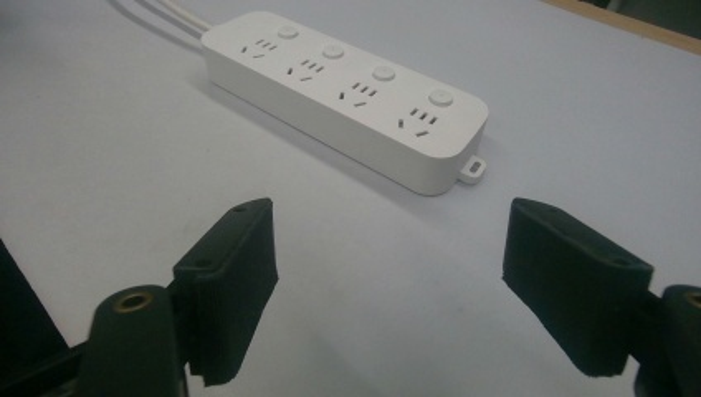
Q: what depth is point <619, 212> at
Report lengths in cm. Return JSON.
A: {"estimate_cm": 21.4}
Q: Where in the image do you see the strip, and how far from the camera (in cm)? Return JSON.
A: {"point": [348, 91], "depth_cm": 22.1}
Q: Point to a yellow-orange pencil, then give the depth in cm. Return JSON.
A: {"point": null, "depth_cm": null}
